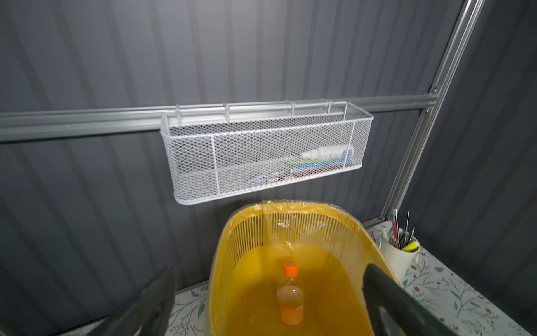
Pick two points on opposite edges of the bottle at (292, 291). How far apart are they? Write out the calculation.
Actual size ≈ 5.7 cm
Edges: (277, 293), (303, 291)
Apparent size = sqrt((303 - 277)^2 + (293 - 291)^2) = 26 px
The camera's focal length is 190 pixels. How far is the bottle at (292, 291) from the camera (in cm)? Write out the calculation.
Distance = focal length * actual size / apparent size = 190 * 5.7 / 26 = 41.7 cm
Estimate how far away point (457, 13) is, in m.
0.510
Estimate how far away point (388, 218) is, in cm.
81.7
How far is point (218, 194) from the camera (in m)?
0.309
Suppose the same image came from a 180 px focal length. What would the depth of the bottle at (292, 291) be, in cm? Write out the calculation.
Distance = focal length * actual size / apparent size = 180 * 5.7 / 26 = 39.5 cm
